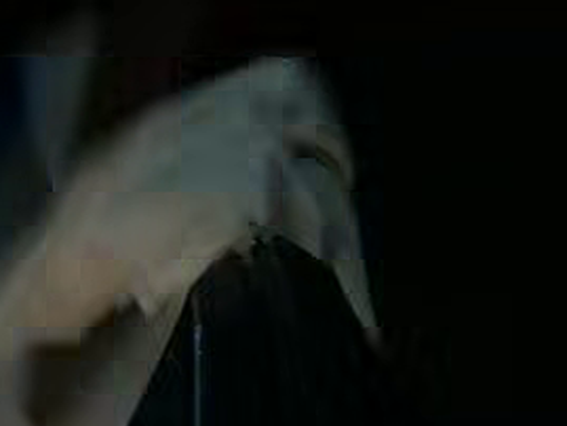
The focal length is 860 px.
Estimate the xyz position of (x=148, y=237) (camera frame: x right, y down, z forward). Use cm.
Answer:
(-2.0, 0.4, 12.8)

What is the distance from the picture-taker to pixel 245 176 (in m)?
0.133

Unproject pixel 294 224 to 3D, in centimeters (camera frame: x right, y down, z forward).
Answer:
(0.1, 0.2, 12.6)

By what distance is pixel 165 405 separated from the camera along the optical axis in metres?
0.079

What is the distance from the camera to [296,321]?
0.285 feet

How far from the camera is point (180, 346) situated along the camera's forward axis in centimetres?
8.6

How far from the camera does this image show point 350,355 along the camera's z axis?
0.084 meters

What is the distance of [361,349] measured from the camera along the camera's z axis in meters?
0.085

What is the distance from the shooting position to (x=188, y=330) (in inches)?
3.44

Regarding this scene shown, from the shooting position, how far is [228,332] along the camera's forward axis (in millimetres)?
87

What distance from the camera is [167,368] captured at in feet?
0.282
